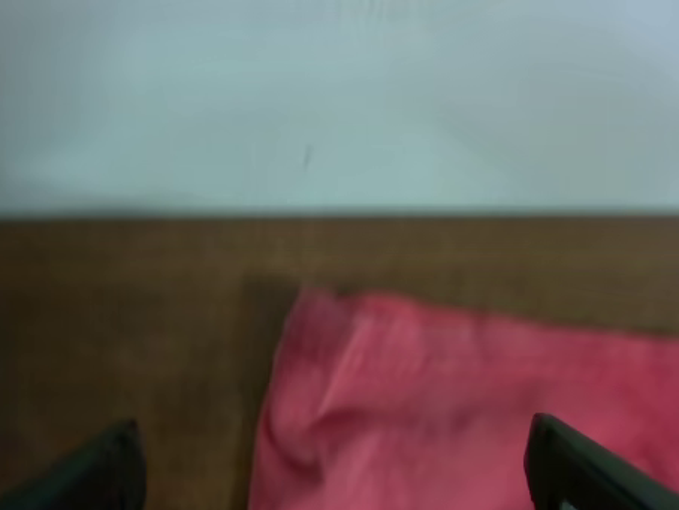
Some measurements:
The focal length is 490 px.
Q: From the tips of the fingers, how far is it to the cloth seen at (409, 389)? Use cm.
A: 8.6
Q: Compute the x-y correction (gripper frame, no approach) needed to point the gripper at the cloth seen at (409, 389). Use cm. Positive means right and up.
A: (2.7, -4.5)
